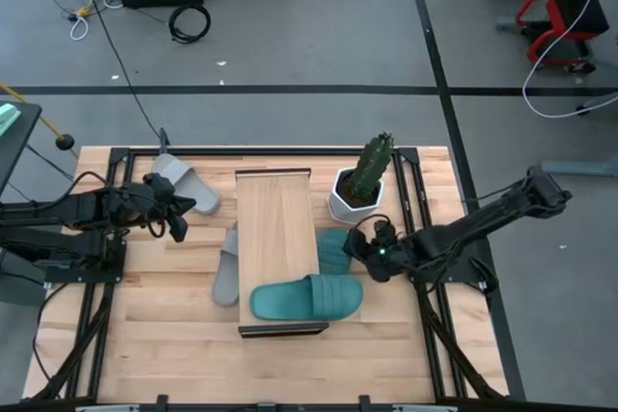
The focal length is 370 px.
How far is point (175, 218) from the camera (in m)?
0.796
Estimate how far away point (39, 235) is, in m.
0.832
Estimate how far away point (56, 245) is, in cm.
85.3
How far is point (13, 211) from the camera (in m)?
0.703
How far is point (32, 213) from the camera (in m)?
0.708
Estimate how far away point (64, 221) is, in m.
0.708
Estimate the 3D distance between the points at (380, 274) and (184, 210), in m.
0.468
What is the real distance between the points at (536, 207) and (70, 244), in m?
1.015
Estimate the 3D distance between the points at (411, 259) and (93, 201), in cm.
67.4
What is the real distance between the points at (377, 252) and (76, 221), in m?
0.667
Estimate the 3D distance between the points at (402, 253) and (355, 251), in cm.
11.3
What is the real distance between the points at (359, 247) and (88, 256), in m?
0.660
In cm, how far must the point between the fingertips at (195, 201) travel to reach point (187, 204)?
3.7
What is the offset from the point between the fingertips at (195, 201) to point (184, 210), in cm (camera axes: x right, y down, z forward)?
-1.9, 1.9, -3.0
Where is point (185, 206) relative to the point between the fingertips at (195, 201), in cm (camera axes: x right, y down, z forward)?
-1.5, 1.1, -3.9
